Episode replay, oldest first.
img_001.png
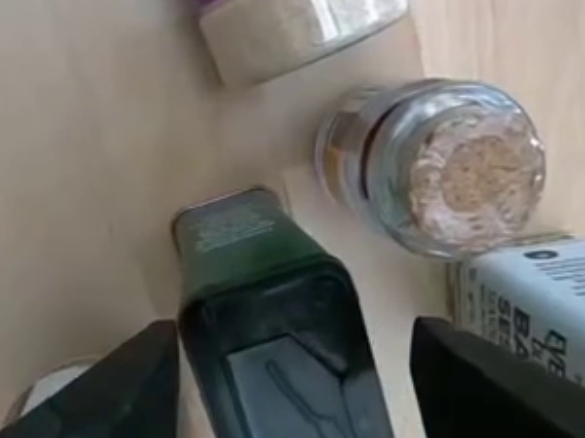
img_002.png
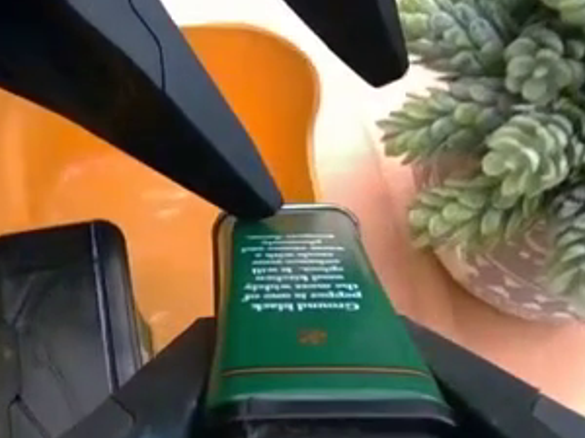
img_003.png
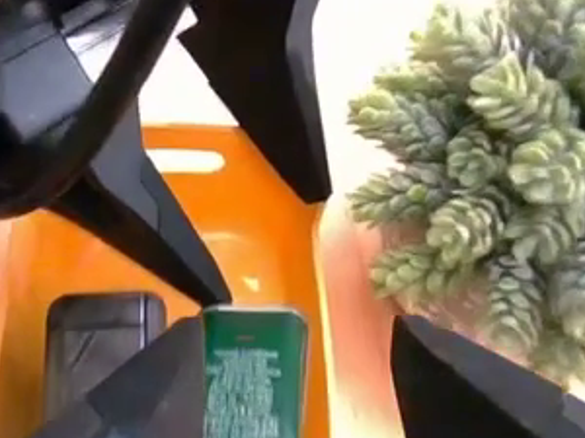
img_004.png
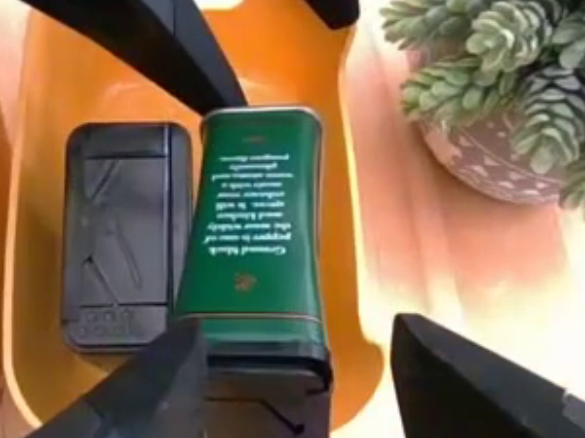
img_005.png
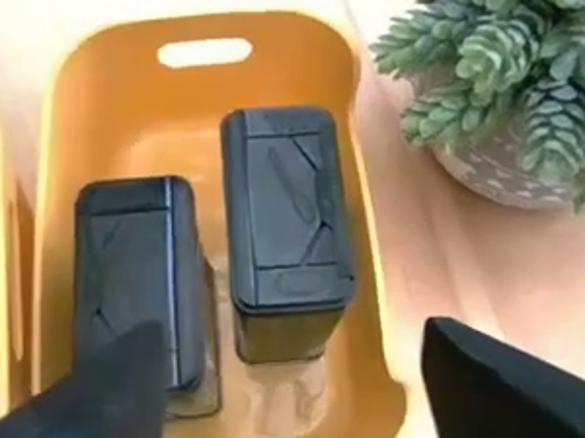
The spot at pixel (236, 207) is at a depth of 16.6cm.
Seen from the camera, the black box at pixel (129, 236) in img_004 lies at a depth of 14.9cm.
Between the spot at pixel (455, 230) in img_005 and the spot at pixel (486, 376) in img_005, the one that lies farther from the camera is the spot at pixel (455, 230) in img_005.
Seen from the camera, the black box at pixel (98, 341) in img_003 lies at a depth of 15.9cm.
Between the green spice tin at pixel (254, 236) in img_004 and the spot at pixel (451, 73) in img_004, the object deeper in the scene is the spot at pixel (451, 73) in img_004.
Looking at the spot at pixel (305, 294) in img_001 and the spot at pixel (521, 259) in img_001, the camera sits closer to the spot at pixel (305, 294) in img_001.
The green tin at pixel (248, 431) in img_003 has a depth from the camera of 13.6cm.
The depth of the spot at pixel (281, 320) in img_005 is 16.0cm.
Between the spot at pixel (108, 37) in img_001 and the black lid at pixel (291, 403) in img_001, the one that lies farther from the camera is the spot at pixel (108, 37) in img_001.
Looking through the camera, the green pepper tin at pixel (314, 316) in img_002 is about 9.3cm away.
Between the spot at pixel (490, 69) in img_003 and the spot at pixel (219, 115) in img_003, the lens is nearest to the spot at pixel (490, 69) in img_003.
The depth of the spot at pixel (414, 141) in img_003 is 20.0cm.
